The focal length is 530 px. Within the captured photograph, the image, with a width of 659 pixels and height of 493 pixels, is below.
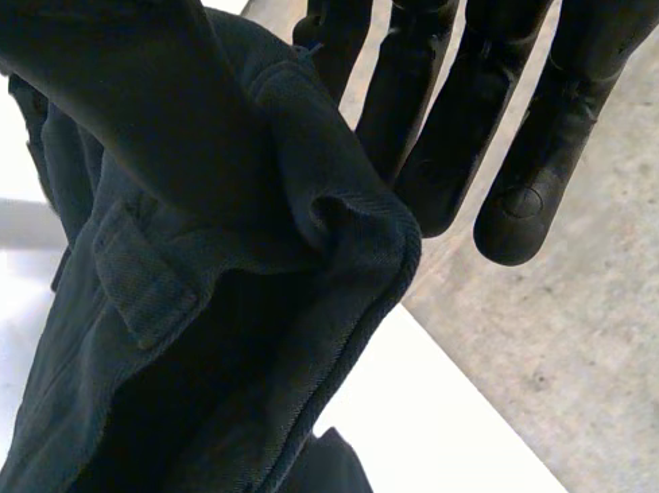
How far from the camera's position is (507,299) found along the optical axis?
71.3 cm

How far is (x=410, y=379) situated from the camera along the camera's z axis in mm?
643

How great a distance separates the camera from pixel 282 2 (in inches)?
36.59

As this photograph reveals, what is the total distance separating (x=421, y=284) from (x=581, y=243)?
22.7cm

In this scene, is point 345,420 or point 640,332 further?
point 640,332

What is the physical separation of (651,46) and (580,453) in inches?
20.17

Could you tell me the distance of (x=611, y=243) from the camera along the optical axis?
64.6 cm

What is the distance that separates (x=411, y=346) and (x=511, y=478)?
20.1 cm

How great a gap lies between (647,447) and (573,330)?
160 millimetres

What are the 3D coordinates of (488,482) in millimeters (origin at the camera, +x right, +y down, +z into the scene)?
(172, 256, 564)

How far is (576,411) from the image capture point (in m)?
0.666

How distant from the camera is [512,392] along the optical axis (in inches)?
27.92

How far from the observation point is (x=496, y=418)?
704 millimetres

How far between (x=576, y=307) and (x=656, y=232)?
13.1cm

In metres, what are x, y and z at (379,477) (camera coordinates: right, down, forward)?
(0.043, 0.199, 0.453)

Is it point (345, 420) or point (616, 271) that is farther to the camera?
point (616, 271)

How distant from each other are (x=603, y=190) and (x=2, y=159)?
2.240 ft

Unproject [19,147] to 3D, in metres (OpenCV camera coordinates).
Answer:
(-0.328, -0.105, 0.569)

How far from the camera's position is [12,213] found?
0.503 metres

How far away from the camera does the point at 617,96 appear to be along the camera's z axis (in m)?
0.642
